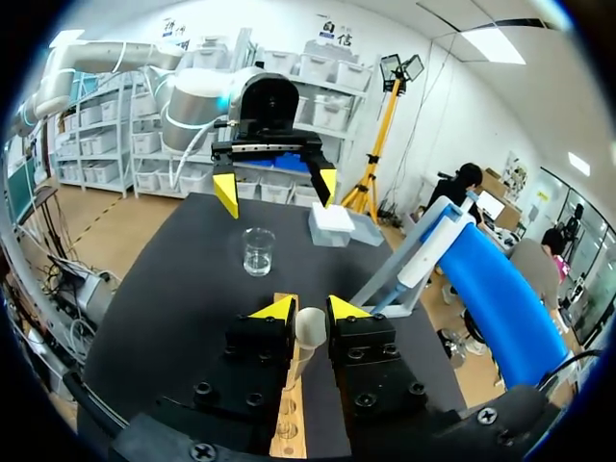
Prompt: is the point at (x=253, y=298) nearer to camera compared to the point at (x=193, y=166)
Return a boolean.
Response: true

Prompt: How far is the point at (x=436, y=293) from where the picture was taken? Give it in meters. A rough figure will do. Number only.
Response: 1.6

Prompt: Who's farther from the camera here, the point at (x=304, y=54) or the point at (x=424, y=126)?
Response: point at (x=424, y=126)

